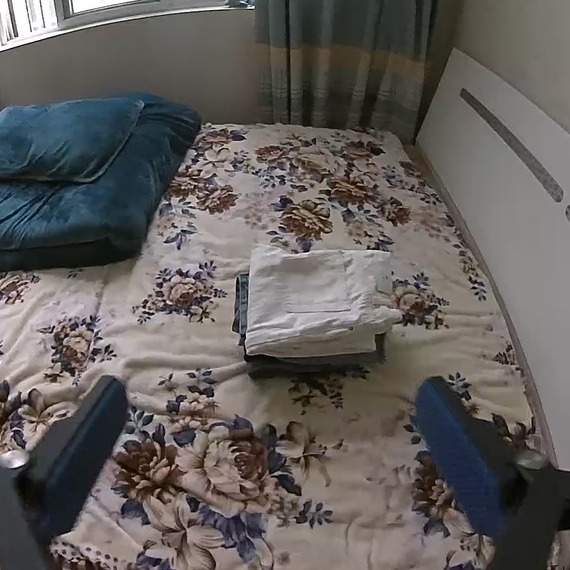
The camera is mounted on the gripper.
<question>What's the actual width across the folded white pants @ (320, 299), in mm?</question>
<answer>262 mm</answer>
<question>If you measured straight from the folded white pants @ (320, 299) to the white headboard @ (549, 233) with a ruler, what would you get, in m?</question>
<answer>0.578 m</answer>
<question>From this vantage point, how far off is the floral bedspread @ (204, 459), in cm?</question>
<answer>61.7 cm</answer>
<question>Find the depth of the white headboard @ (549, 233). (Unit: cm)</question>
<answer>70.3 cm</answer>
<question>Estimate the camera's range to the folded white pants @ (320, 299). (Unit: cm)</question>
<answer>69.5 cm</answer>
